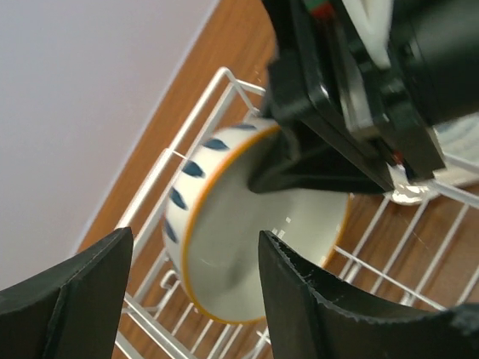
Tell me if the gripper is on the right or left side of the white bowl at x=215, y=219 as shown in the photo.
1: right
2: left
2: left

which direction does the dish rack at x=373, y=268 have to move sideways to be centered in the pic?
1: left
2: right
1: left

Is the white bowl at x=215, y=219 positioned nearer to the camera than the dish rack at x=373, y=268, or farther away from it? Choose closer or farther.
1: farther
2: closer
2: closer

